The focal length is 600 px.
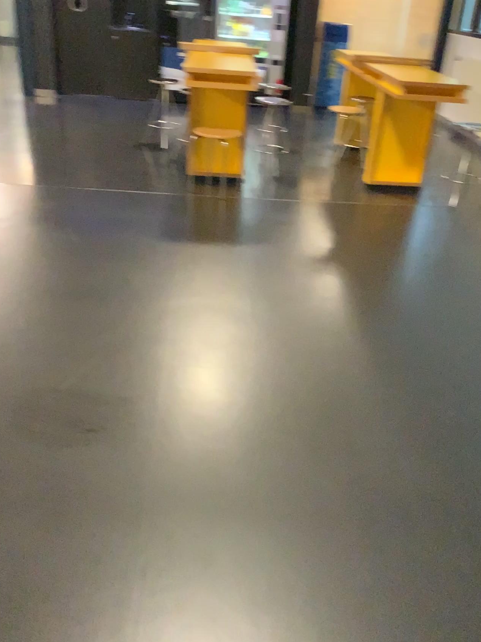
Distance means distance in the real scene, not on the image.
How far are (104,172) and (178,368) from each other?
2.92 metres

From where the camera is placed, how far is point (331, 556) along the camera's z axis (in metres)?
1.70

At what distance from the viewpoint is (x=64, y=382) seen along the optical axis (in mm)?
2341

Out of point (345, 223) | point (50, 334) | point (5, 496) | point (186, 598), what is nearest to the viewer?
point (186, 598)

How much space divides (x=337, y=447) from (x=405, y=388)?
1.68 ft

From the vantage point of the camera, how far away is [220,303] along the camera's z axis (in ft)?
9.83

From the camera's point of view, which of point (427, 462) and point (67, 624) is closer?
point (67, 624)

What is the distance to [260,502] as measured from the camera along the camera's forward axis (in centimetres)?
185

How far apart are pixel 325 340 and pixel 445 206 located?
95.3 inches

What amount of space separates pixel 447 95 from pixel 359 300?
7.24 ft

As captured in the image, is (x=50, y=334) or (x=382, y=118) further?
(x=382, y=118)

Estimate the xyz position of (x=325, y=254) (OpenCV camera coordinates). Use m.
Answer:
(0.52, -0.40, 3.66)

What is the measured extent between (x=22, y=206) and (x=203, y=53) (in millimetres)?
1766

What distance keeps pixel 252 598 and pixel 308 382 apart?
3.38ft

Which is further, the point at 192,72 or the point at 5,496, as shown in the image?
the point at 192,72

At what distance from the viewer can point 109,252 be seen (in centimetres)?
347

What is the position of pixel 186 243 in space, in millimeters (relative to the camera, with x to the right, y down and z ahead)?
(-327, -471, 3658)

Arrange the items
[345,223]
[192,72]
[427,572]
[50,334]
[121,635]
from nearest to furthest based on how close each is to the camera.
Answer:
[121,635] < [427,572] < [50,334] < [345,223] < [192,72]

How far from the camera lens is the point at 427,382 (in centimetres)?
250

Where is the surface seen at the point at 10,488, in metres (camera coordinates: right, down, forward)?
(-0.70, 0.50, 1.85)

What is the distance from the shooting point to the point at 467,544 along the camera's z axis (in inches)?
69.2

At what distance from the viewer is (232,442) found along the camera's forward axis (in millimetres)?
2087

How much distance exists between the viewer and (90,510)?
1.79 metres
